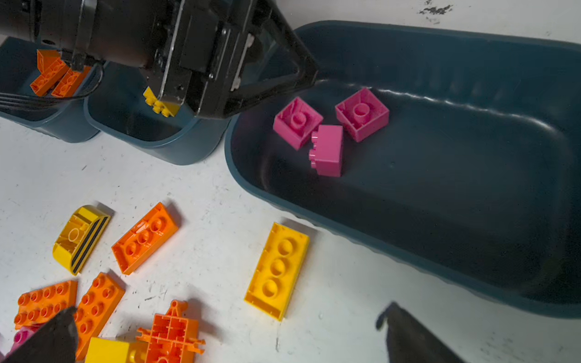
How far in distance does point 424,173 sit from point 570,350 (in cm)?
12.2

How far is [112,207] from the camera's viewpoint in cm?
32.4

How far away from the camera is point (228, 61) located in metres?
0.147

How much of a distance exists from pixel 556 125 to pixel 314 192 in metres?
0.180

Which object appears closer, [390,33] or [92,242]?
[390,33]

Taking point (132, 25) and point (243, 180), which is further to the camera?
point (243, 180)

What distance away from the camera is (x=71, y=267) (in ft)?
0.939

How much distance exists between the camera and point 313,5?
0.379 metres

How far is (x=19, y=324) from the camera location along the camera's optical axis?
27.7 cm

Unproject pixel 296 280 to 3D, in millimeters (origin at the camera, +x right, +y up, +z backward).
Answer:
(2, -70, -255)

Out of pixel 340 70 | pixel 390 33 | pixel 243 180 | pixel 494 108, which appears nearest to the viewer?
pixel 243 180

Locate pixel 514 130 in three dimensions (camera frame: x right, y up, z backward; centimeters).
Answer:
(17.0, 4.0, -27.6)

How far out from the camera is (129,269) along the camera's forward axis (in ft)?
0.920

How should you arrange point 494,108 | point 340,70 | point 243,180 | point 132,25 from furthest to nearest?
1. point 340,70
2. point 494,108
3. point 243,180
4. point 132,25

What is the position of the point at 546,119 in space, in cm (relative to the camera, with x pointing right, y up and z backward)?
(18.6, 4.6, -26.8)

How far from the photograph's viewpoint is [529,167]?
0.868ft

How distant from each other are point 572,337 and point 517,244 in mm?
52

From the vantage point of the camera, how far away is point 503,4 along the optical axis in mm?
327

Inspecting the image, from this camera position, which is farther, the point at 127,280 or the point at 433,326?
the point at 127,280

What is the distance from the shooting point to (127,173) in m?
0.336

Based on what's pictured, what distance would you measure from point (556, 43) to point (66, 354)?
0.303 m

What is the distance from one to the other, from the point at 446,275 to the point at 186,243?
0.208 meters

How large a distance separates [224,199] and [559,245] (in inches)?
9.62
